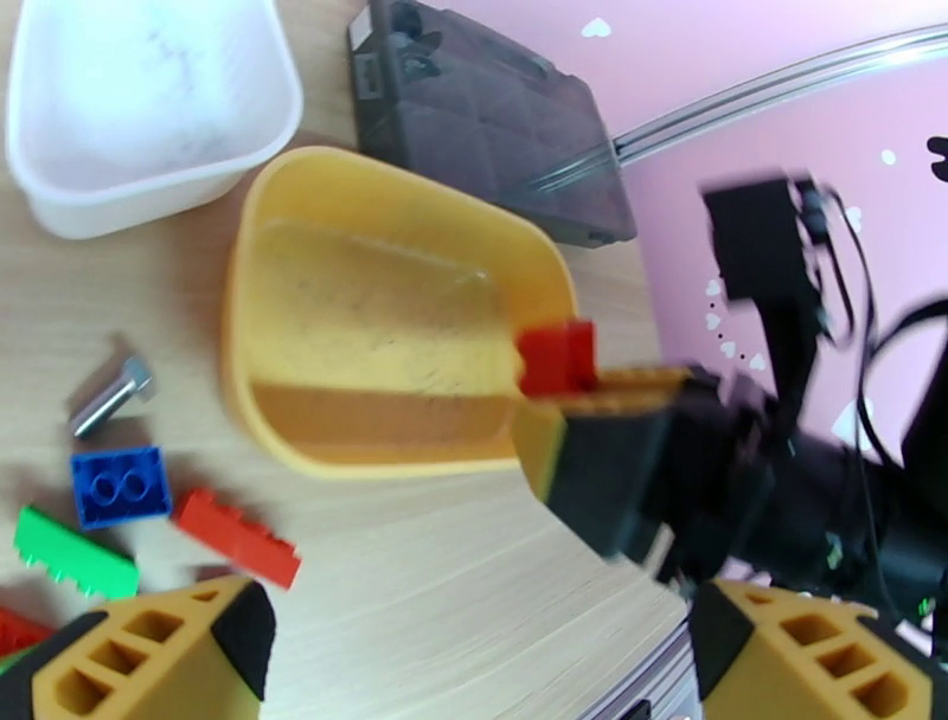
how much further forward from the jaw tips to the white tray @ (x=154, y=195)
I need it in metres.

0.134 metres

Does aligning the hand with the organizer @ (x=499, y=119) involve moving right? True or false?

true

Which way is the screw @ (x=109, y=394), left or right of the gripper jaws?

left

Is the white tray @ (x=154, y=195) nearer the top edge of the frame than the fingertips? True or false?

true

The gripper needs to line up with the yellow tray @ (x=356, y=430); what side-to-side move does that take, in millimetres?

left by 72 millimetres

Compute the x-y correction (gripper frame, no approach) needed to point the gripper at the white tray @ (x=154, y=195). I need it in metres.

left by 0.146 metres, up by 0.073 metres

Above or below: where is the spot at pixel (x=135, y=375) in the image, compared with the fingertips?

above

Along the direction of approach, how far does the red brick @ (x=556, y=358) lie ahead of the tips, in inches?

5.0 inches

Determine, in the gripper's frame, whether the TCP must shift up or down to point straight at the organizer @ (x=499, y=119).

up

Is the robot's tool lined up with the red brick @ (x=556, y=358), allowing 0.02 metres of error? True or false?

false

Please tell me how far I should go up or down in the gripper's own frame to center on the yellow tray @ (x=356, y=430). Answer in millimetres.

down by 78 millimetres

